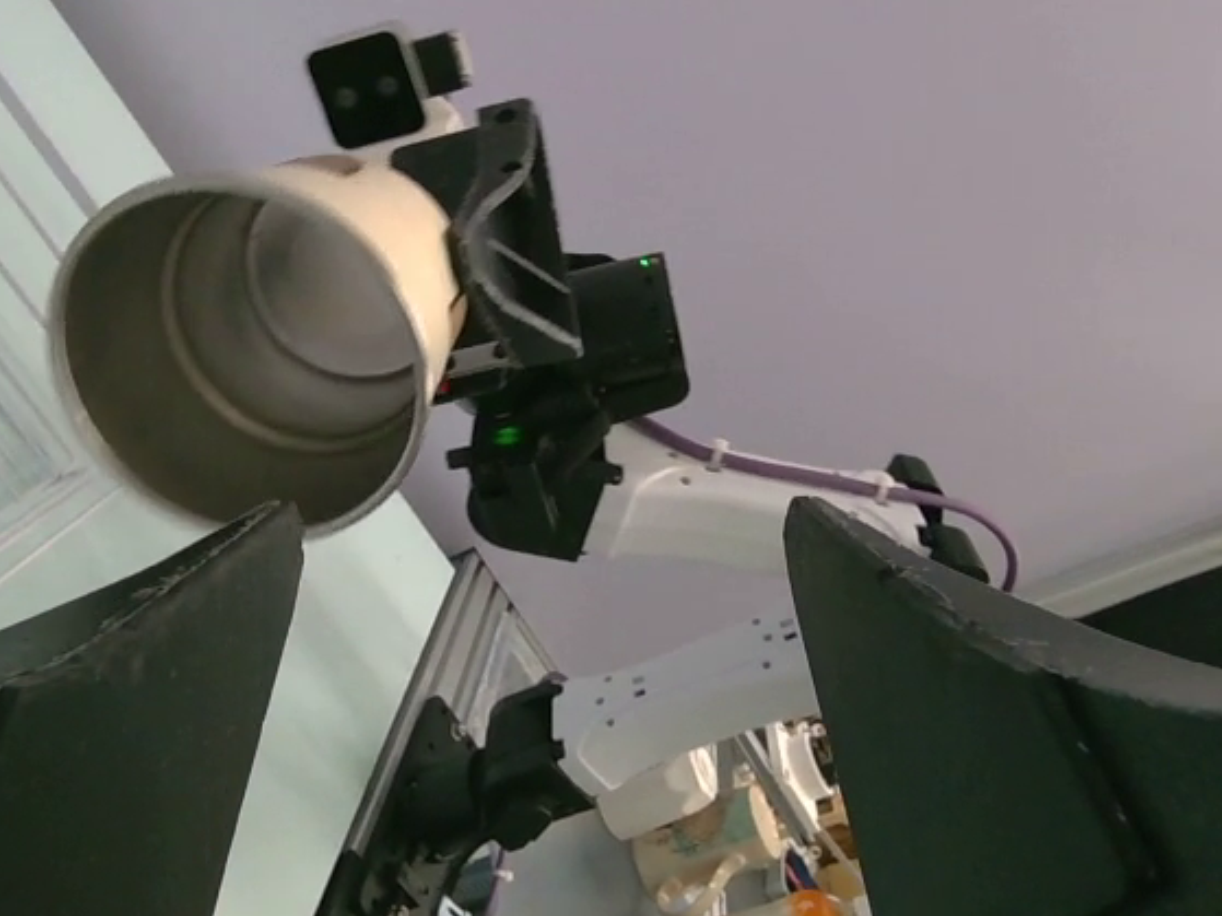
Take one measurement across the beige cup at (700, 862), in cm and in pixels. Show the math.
Actual size ≈ 15.6 cm
Edges: (648, 888), (779, 824)
Apparent size = sqrt((779 - 648)^2 + (888 - 824)^2) = 146 px
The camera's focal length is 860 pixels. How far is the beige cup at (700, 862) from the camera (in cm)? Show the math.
Depth = focal length * actual size / apparent size = 860 * 15.6 / 146 = 91.9 cm
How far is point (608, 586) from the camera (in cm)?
91.5
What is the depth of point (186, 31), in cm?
74.3
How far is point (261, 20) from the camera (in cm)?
73.2
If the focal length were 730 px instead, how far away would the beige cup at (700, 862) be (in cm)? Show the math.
Depth = focal length * actual size / apparent size = 730 * 15.6 / 146 = 78.0 cm
